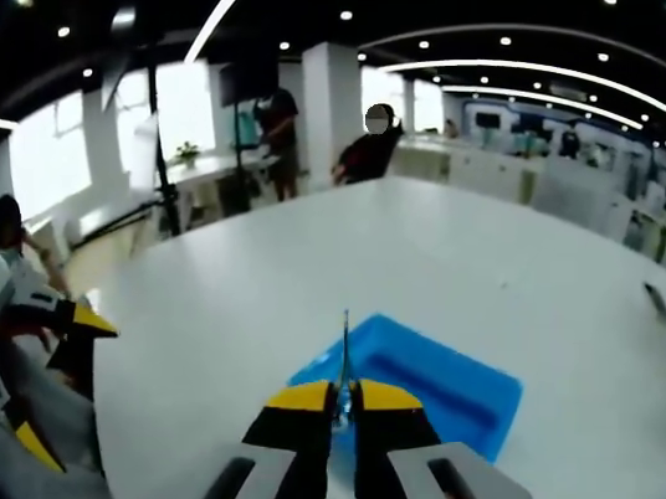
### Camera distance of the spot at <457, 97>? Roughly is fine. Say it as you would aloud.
fifteen feet

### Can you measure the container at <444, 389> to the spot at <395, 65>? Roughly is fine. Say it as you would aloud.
eighteen feet

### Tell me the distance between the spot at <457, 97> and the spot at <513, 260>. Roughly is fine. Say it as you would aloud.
nineteen feet

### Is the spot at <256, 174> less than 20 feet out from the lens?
yes

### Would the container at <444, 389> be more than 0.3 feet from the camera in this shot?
yes

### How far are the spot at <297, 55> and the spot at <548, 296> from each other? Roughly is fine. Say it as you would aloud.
sixteen feet

